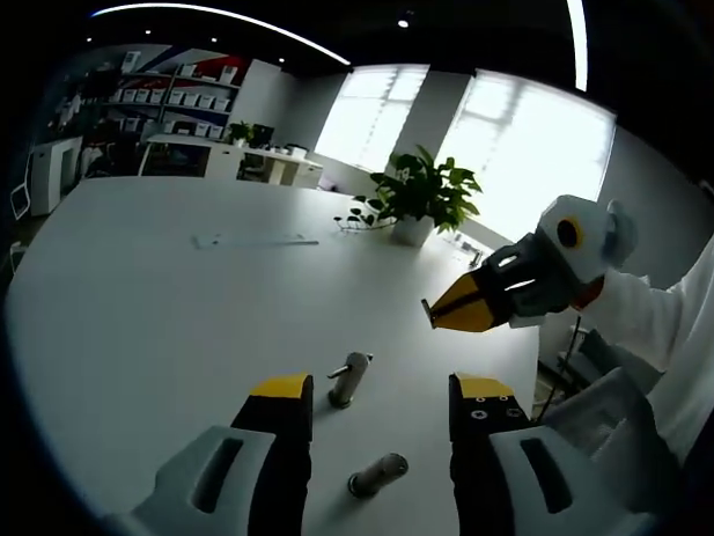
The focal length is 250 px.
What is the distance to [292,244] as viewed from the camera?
0.528 m

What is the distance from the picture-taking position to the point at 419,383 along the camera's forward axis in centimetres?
27.9

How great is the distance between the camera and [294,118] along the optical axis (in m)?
4.239

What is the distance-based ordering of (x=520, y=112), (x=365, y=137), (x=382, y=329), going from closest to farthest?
(x=382, y=329) < (x=520, y=112) < (x=365, y=137)

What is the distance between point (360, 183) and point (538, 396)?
320.7 centimetres

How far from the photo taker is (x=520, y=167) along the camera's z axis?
1.830 metres

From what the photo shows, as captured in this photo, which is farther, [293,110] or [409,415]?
[293,110]

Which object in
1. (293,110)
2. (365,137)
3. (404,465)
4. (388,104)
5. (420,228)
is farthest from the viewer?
(293,110)

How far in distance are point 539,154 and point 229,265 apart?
8.419ft

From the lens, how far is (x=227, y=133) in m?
3.807

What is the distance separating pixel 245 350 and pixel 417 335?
0.261 m

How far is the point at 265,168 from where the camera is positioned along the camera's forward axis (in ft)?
11.745

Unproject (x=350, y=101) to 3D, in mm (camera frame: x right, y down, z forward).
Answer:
(-168, -2694, 3308)

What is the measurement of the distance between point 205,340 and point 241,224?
373 mm

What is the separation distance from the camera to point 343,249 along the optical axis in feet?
1.984

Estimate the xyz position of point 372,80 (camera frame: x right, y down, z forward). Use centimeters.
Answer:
(16.5, -292.0, 299.5)

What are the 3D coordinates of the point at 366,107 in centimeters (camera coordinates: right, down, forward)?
(9.1, -240.9, 310.2)

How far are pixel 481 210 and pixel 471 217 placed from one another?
0.132 meters

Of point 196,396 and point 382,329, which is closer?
point 196,396

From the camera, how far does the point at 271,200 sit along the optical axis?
2.596ft

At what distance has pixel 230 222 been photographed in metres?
0.515

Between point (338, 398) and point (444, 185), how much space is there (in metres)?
0.796

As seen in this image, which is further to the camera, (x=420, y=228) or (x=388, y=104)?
(x=388, y=104)
